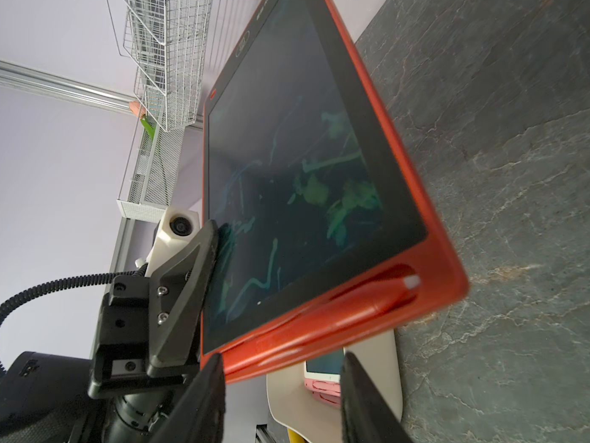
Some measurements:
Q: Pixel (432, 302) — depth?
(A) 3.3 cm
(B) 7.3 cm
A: B
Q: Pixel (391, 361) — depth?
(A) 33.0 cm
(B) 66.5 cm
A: A
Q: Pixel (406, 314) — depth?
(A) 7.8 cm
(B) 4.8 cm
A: A
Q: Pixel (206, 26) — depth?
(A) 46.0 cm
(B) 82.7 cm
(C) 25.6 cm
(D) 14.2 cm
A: A
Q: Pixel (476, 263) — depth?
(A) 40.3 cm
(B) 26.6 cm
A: B
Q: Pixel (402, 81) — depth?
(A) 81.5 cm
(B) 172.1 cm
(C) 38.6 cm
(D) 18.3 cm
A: C
